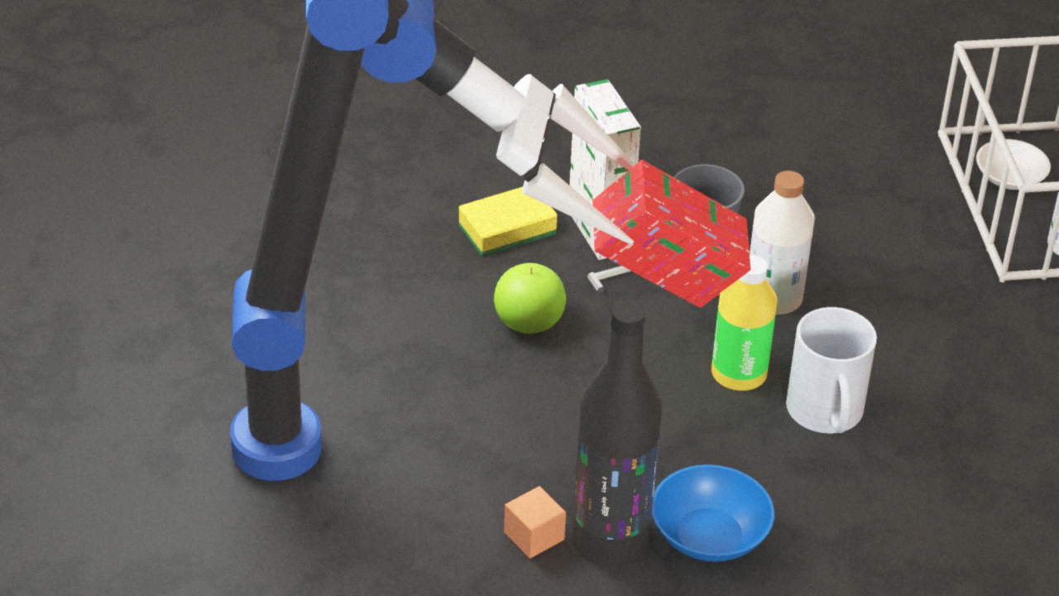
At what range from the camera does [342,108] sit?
2.035m

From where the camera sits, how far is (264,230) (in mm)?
2136

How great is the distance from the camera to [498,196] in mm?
2609

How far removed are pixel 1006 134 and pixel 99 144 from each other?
3.530 feet

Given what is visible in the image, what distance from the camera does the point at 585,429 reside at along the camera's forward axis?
7.029 feet

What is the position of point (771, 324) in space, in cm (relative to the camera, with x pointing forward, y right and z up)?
(238.5, 25.0, -2.8)

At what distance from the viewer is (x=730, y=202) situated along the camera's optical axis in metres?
2.564

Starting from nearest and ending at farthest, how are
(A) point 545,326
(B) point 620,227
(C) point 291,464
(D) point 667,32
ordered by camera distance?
(B) point 620,227
(C) point 291,464
(A) point 545,326
(D) point 667,32

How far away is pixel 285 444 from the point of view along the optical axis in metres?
2.303

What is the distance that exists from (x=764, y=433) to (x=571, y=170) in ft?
1.326

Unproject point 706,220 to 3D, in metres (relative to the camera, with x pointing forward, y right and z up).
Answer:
(2.162, 0.165, 0.072)

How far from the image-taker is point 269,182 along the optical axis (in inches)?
104.78

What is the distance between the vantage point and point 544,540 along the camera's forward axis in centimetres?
224.4

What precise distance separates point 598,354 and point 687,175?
0.783 feet

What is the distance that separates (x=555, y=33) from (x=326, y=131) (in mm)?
898

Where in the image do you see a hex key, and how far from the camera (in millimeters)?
[606, 275], 2550 millimeters

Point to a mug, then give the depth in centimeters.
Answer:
(831, 369), 232.7 centimeters

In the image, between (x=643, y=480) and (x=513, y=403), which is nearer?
(x=643, y=480)

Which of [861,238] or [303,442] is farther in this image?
[861,238]
